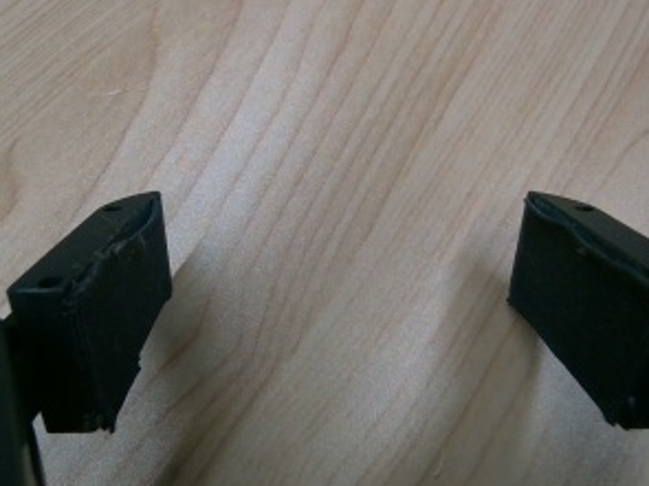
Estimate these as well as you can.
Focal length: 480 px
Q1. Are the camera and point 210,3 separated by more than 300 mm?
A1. No

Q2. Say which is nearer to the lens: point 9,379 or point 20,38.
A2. Point 9,379

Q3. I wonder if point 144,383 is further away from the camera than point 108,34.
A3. No

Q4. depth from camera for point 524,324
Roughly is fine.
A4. 102 mm

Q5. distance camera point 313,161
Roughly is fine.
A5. 116 mm

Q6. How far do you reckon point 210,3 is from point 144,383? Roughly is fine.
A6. 105 mm

